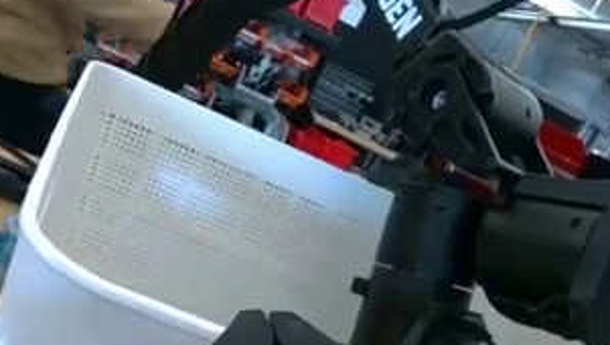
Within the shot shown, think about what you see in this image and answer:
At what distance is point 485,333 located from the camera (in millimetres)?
376

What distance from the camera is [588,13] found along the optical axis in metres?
5.16

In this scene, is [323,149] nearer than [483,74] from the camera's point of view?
No

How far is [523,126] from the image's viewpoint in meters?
0.39

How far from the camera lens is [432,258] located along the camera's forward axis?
0.37 meters

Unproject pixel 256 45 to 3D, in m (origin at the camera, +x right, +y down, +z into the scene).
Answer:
(-0.179, -0.438, 2.328)

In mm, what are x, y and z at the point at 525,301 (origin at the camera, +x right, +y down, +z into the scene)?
(107, 65, 342)

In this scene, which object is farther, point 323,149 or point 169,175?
point 323,149

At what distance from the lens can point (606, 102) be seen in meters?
5.28

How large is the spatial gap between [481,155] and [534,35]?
204.62 inches

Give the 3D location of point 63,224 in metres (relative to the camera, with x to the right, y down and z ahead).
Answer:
(-0.144, 0.031, 0.375)

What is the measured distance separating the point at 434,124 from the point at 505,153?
4.6 cm

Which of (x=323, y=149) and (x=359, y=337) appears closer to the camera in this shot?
(x=359, y=337)

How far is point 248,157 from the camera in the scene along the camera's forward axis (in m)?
0.41

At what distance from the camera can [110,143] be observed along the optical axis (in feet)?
1.26

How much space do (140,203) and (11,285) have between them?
26.3 cm

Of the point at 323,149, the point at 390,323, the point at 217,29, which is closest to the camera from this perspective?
the point at 390,323

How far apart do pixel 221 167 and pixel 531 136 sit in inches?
7.09

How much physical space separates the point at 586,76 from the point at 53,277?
557.1 cm

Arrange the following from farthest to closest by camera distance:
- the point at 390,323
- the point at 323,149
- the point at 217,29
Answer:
1. the point at 323,149
2. the point at 217,29
3. the point at 390,323

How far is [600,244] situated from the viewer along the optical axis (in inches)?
12.79

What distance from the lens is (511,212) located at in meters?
0.35

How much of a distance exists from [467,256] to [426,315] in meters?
0.04
